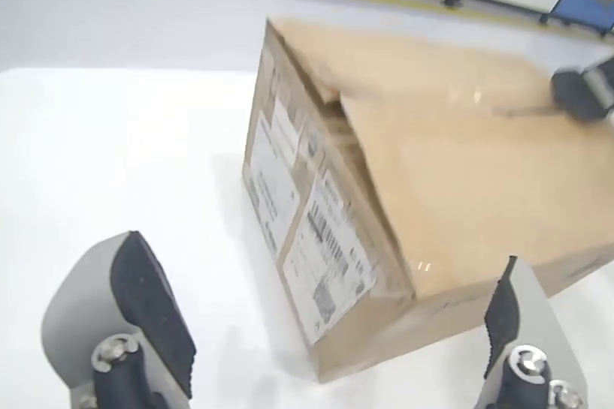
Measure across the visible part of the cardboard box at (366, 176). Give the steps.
Real size ≈ 27.8 cm
Edge pixels: (259, 218), (551, 105)
Apparent size = √((551 - 259)² + (218 - 105)²) = 313 px
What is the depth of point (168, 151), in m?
0.38
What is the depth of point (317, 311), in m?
0.27
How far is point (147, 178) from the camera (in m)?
0.35
